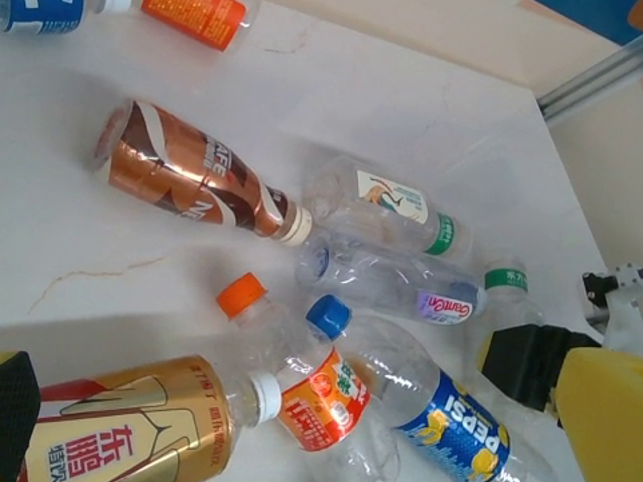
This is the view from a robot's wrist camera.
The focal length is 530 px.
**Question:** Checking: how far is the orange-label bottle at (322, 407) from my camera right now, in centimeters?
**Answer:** Around 31.3 cm

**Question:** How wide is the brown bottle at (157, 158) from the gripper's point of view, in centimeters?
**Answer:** Around 5.4 cm

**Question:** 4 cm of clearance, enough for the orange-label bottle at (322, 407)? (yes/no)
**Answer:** No

